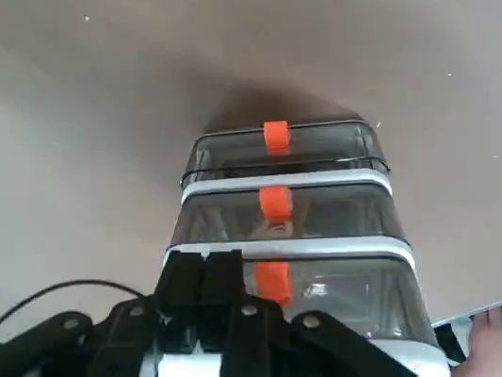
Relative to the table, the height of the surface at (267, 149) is 2.6 centimetres.
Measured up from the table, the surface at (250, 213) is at 7.5 centimetres.
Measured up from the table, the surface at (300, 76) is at 0.0 centimetres.
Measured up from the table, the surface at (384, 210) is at 7.5 centimetres.
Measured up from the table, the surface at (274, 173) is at 4.8 centimetres.
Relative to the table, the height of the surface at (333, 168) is 4.7 centimetres.
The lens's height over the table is 21.6 centimetres.
